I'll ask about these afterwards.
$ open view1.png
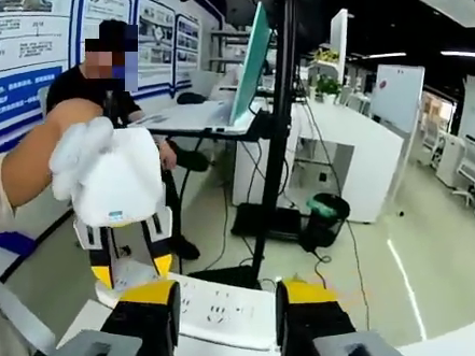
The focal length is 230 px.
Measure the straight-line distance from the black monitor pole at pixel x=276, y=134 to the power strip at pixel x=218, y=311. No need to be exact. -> The Euclidean distance from the black monitor pole at pixel x=276, y=134 to the power strip at pixel x=218, y=311 measures 0.5 meters.
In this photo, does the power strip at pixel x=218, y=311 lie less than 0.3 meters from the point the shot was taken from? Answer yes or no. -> yes
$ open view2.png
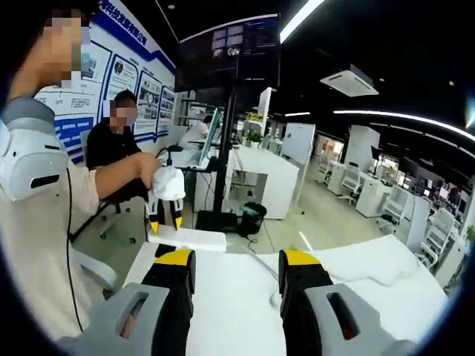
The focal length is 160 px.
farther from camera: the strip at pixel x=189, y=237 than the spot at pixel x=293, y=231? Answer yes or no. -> no
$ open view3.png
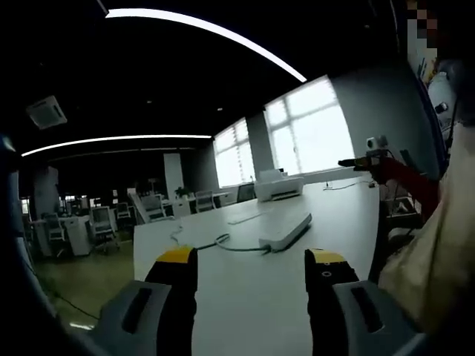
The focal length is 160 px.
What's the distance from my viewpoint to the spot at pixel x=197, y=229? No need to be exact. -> The estimated depth of the spot at pixel x=197, y=229 from the camera is 0.7 meters.
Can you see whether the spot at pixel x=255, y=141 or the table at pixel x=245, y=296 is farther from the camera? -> In terms of distance to the camera, between the spot at pixel x=255, y=141 and the table at pixel x=245, y=296 the larger belongs to the spot at pixel x=255, y=141.
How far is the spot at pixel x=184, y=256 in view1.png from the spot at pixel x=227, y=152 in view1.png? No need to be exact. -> As the crow flies, the spot at pixel x=184, y=256 in view1.png to the spot at pixel x=227, y=152 in view1.png is 1.8 meters.
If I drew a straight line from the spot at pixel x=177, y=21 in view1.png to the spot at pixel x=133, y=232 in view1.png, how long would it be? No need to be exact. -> The actual distance between the spot at pixel x=177, y=21 in view1.png and the spot at pixel x=133, y=232 in view1.png is close to 2.8 meters.
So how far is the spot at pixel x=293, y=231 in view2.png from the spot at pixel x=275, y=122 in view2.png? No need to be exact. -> The direct distance between the spot at pixel x=293, y=231 in view2.png and the spot at pixel x=275, y=122 in view2.png works out to 4.2 meters.
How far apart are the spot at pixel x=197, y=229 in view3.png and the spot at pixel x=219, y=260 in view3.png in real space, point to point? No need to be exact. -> The distance separating the spot at pixel x=197, y=229 in view3.png and the spot at pixel x=219, y=260 in view3.png is roughly 0.4 meters.
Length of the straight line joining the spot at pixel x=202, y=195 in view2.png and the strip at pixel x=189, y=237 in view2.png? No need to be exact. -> The Euclidean distance from the spot at pixel x=202, y=195 in view2.png to the strip at pixel x=189, y=237 in view2.png measures 1.5 meters.
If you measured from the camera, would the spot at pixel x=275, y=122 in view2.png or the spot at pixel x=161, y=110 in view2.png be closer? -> From the camera's viewpoint, the closer of the spot at pixel x=275, y=122 in view2.png and the spot at pixel x=161, y=110 in view2.png is the spot at pixel x=161, y=110 in view2.png.
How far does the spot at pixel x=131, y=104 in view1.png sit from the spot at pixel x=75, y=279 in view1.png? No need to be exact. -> The spot at pixel x=131, y=104 in view1.png lies at a distance from the spot at pixel x=75, y=279 in view1.png of about 1.0 meters.
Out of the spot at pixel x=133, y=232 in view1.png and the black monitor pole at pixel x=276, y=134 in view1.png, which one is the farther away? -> For the spot at pixel x=133, y=232 in view1.png versus the black monitor pole at pixel x=276, y=134 in view1.png, the deeper object is the spot at pixel x=133, y=232 in view1.png.
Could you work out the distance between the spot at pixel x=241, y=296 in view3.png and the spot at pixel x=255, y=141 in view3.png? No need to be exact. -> Measured point to point, the spot at pixel x=241, y=296 in view3.png and the spot at pixel x=255, y=141 in view3.png are 3.7 meters apart.
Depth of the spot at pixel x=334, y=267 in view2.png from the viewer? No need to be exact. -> The z-distance from the camera to the spot at pixel x=334, y=267 in view2.png is 0.4 meters.
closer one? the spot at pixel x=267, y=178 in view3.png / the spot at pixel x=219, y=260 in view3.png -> Comparing the spot at pixel x=267, y=178 in view3.png and the spot at pixel x=219, y=260 in view3.png, the smaller distance from the camera belongs to the spot at pixel x=219, y=260 in view3.png.
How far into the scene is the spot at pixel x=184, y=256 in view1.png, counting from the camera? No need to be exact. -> The distance between the lens and the spot at pixel x=184, y=256 in view1.png is 1.3 meters.
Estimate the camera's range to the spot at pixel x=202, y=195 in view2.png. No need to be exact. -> By my estimate, the spot at pixel x=202, y=195 in view2.png is 1.9 meters from the camera.
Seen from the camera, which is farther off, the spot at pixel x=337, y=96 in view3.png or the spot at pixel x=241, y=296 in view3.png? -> Ranking the spot at pixel x=337, y=96 in view3.png and the spot at pixel x=241, y=296 in view3.png by depth, the farther comes out as the spot at pixel x=337, y=96 in view3.png.
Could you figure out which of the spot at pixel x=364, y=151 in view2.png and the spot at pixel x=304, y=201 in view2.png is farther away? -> Comparing the spot at pixel x=364, y=151 in view2.png with the spot at pixel x=304, y=201 in view2.png, the object at greater depth is the spot at pixel x=364, y=151 in view2.png.
